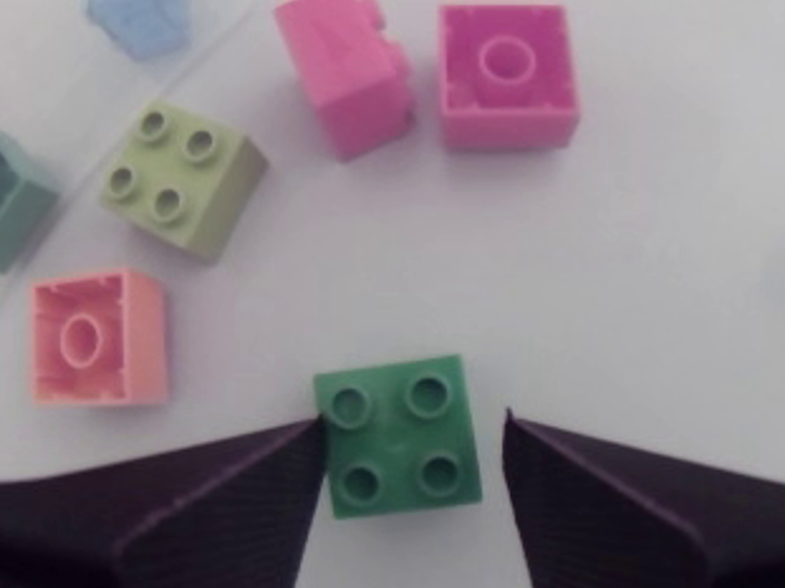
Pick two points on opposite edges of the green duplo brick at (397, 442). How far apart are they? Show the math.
True size ≈ 3.1 cm
Opposite edges: (387, 363), (407, 511)
Size in the image = √((407 - 387)² + (511 - 363)²) = 149 px
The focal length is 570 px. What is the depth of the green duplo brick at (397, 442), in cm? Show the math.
Depth = focal length × true size / size in the image = 570 × 3.1 / 149 = 11.9 cm
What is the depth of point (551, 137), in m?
0.13
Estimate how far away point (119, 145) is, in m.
0.15
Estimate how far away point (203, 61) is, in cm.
15.5
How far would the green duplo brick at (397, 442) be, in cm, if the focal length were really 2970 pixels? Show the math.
Depth = focal length × true size / size in the image = 2970 × 3.1 / 149 = 61.8 cm
